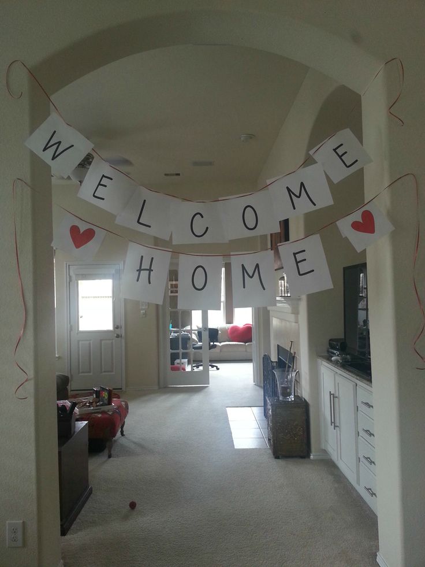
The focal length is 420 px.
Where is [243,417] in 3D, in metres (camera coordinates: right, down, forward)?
(0.34, 1.49, 4.65)

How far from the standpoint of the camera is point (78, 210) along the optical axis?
20.0ft

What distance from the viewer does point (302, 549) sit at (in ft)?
7.22

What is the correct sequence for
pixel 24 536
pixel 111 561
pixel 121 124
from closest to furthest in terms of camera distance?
pixel 24 536 < pixel 111 561 < pixel 121 124

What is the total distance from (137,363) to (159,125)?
11.4 ft

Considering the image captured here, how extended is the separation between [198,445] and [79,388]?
3027 millimetres

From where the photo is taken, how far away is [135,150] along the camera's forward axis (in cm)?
478

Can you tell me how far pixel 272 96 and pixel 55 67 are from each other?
2141 millimetres

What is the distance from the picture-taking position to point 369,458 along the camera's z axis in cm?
244

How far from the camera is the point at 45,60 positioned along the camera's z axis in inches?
70.9

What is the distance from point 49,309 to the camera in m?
1.91

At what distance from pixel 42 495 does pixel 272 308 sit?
3.53 meters

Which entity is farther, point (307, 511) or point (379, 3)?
point (307, 511)

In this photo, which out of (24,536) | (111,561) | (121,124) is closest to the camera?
(24,536)

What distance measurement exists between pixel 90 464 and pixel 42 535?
5.63ft

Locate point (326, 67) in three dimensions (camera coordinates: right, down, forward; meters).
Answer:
(0.55, -1.04, 2.02)

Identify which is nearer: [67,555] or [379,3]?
[379,3]

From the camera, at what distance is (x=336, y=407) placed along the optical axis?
299 centimetres

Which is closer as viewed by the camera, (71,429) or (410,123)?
(410,123)

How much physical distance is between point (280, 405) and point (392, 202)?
83.8 inches

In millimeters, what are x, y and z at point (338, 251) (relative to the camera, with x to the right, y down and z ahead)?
(1041, -268, 3471)

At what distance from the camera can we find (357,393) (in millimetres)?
2607

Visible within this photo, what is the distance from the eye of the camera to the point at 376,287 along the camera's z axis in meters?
1.93
